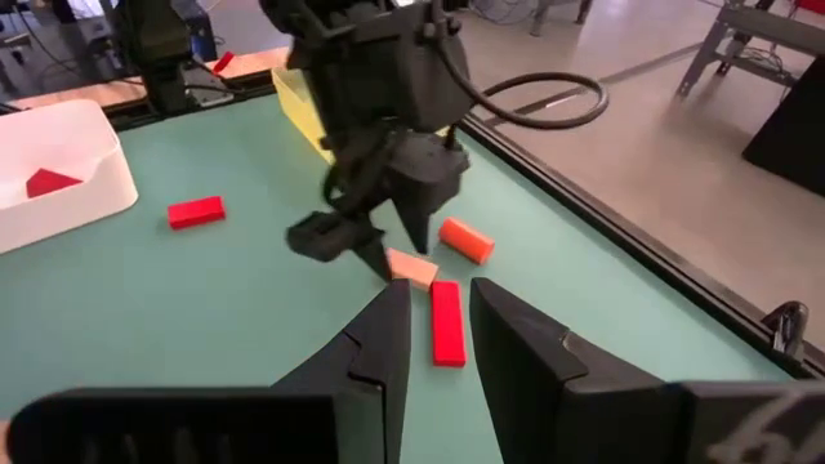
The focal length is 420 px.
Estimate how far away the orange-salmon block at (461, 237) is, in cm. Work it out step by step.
True size ≈ 6.6 cm
Edge pixels: (441, 226), (490, 254)
Size in the image = √((490 - 441)² + (254 - 226)²) = 56 px
Depth = focal length · true size / size in the image = 420 · 6.6 / 56 = 49.5 cm
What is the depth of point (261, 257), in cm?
47.2
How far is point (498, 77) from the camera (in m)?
2.827
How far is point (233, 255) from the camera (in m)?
0.469
